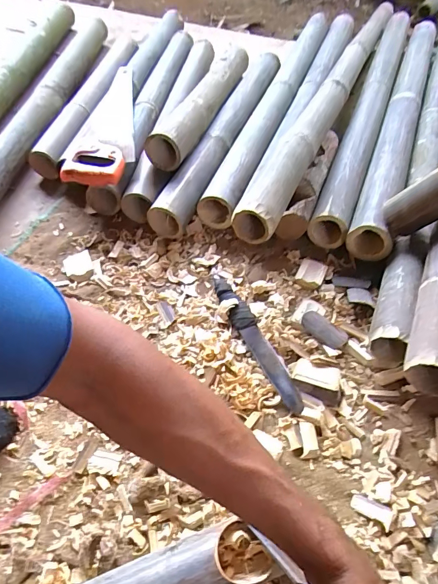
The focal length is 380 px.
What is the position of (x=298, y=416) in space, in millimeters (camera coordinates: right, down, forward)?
(114, 180, 552)

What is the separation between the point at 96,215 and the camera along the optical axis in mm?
783

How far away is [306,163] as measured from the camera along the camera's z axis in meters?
0.683

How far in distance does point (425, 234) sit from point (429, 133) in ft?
1.114

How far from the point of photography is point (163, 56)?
1037 millimetres

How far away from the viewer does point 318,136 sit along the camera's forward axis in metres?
0.766

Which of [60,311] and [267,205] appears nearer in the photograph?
[60,311]

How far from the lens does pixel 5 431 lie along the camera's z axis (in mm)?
518

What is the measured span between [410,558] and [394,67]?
1.116 m

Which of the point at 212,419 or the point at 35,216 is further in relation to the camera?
the point at 35,216

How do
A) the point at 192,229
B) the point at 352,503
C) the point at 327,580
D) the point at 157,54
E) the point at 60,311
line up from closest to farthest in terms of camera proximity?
1. the point at 60,311
2. the point at 327,580
3. the point at 352,503
4. the point at 192,229
5. the point at 157,54

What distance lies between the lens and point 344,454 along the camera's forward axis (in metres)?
0.525

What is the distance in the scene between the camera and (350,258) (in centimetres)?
72.4

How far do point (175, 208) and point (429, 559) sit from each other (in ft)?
2.068

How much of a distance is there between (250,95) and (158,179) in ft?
1.250

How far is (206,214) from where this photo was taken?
2.516ft

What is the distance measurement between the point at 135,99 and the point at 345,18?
71.6 cm

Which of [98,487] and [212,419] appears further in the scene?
[98,487]

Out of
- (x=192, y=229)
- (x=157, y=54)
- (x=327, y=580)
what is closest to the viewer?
(x=327, y=580)

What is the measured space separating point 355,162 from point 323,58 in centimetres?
46.0

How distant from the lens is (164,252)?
2.384 ft

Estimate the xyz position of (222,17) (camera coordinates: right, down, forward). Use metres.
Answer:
(0.010, -1.247, 1.829)

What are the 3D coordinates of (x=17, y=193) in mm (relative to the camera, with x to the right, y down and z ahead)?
(-439, -213, 828)
